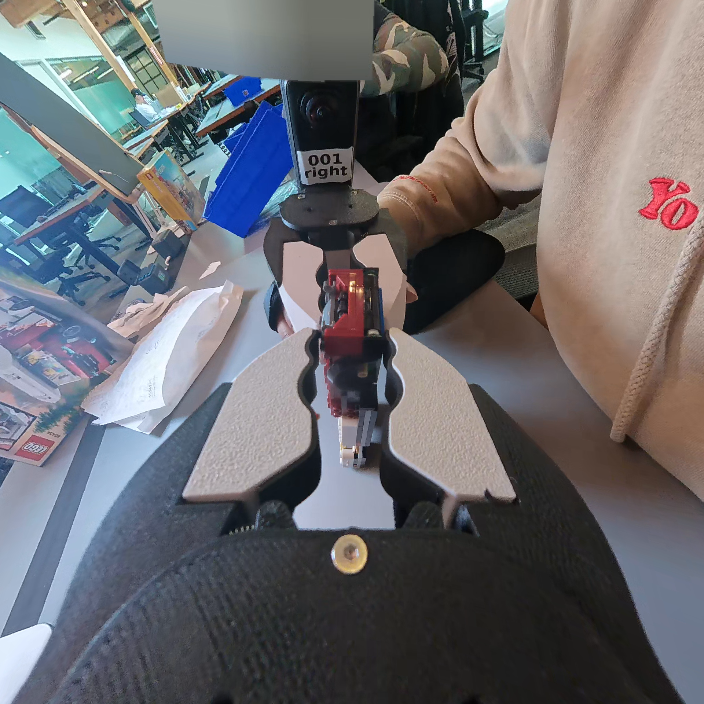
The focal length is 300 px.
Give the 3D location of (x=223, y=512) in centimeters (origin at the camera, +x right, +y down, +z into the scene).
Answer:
(-2.6, 3.2, 5.9)

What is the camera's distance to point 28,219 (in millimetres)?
3266

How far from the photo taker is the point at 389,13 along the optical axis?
77.3 cm

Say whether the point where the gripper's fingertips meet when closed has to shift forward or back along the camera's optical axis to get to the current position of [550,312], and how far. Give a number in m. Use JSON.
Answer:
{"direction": "forward", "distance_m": 0.099}

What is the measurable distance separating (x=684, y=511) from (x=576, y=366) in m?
0.10

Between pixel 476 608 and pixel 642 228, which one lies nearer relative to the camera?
pixel 476 608

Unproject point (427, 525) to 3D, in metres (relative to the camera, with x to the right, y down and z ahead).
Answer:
(0.015, 0.033, 0.057)

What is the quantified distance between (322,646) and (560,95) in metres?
0.30

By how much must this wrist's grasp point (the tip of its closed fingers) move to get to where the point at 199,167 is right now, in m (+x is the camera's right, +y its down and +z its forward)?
(-2.138, -2.577, 3.993)

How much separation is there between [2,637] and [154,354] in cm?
31.2

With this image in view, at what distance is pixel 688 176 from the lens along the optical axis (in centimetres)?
13.3

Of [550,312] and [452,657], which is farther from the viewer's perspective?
[550,312]

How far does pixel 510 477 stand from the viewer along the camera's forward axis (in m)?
0.07

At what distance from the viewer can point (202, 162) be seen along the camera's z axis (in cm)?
433.8

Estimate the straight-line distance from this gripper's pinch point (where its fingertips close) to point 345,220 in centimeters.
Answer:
10.5

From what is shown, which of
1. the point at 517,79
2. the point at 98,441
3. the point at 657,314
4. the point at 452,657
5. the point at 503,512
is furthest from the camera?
the point at 98,441

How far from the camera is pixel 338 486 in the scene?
0.26 m

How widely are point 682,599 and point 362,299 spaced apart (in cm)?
23.1

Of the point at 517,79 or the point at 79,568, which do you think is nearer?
the point at 79,568

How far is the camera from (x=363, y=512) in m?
0.24

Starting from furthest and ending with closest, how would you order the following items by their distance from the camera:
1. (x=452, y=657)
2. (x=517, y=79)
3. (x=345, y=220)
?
(x=517, y=79)
(x=345, y=220)
(x=452, y=657)

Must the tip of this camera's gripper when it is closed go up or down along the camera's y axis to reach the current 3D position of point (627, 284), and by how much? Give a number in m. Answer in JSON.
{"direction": "up", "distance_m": 0.030}

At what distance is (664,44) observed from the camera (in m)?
0.14

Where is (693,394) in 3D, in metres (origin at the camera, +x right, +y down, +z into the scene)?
(0.177, 0.022, 0.153)

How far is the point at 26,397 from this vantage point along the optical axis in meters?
0.42

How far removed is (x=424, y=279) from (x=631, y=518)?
0.26m

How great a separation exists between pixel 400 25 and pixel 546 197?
88.5 cm
